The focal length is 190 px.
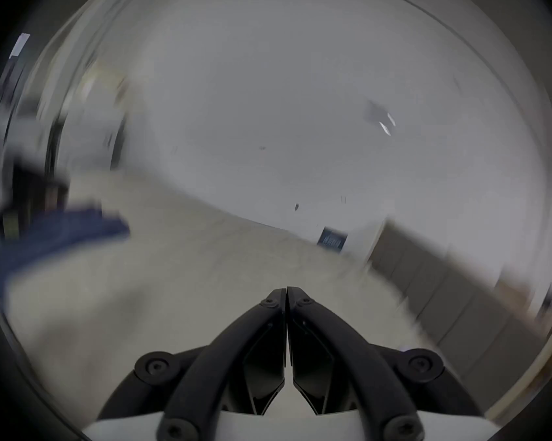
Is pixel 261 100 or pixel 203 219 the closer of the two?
pixel 203 219

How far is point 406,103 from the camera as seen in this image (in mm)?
930

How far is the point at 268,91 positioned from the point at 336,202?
34.11 inches

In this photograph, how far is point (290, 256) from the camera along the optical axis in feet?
2.740

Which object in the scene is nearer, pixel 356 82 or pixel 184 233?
pixel 184 233

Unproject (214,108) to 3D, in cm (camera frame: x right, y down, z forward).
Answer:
(-44.5, -76.5, 109.4)

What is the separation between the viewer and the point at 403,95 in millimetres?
918

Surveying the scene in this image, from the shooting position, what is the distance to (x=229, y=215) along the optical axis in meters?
1.082

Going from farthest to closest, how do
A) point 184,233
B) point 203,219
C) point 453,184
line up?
point 453,184 → point 203,219 → point 184,233

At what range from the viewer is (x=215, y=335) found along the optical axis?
1.088ft

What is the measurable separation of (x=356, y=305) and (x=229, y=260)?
19.10 inches

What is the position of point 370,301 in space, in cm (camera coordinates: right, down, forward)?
(37.4, 33.4, 64.5)

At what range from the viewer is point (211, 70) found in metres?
1.027

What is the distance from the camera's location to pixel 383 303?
64.7 cm

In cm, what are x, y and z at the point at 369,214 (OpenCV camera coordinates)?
(61.7, -3.5, 113.4)

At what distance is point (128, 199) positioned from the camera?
2.297 ft

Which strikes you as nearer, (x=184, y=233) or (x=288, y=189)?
(x=184, y=233)

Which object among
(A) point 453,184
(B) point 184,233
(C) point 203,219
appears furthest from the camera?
(A) point 453,184

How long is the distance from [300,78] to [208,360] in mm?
1378

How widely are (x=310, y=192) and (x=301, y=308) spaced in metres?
1.110

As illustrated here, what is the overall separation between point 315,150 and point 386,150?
49.1 centimetres

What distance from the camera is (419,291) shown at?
22.47 inches

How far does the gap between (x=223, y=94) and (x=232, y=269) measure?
1.157 metres
